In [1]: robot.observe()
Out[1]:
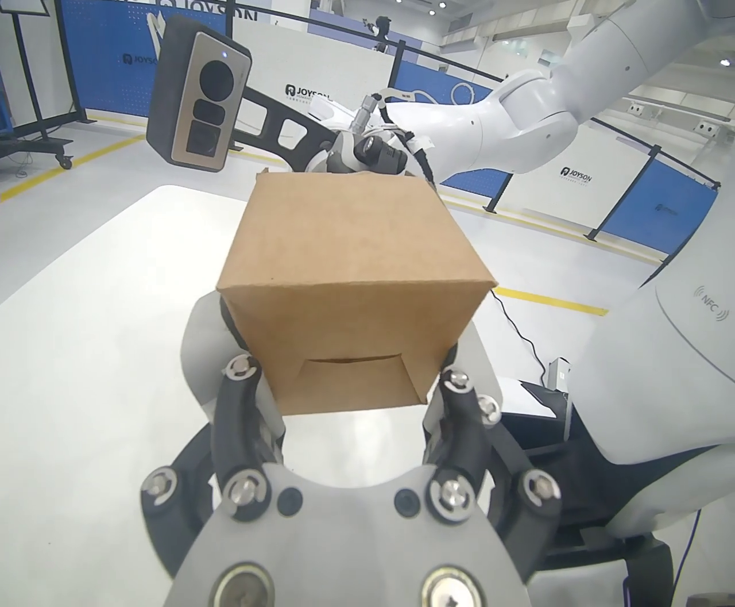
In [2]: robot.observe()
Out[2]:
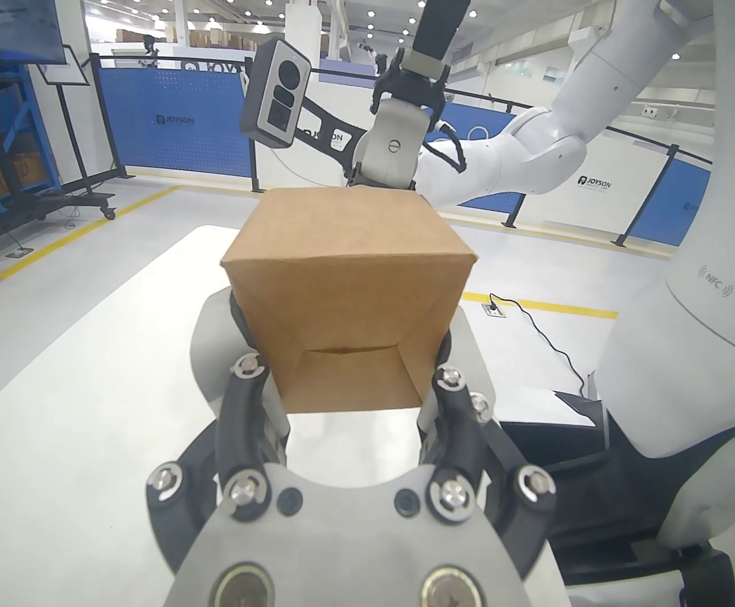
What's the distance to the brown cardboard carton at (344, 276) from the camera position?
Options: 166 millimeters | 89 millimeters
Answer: 89 millimeters
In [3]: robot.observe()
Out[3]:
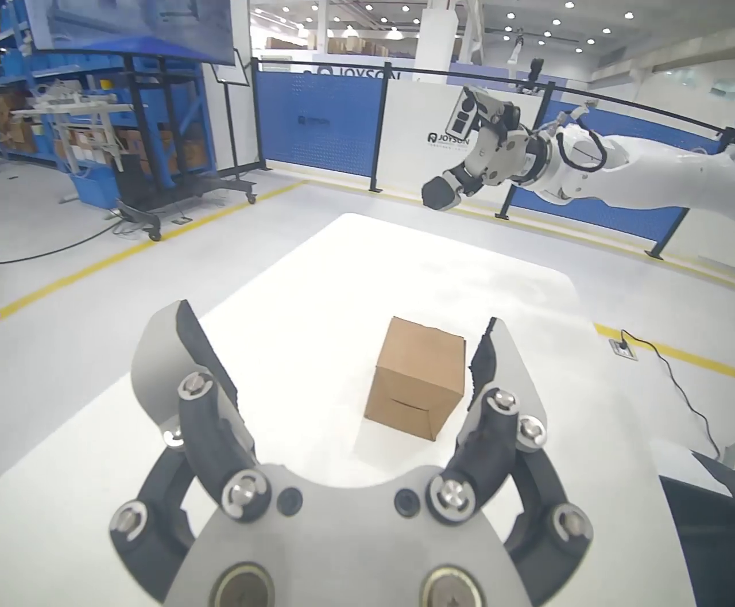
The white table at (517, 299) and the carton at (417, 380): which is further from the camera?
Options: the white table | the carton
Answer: the white table
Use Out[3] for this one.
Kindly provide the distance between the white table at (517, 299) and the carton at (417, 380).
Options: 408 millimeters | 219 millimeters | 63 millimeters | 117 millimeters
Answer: 408 millimeters
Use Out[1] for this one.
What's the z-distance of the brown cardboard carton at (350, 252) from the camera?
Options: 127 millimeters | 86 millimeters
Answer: 86 millimeters
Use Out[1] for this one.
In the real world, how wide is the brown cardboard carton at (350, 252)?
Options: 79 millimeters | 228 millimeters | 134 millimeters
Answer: 79 millimeters
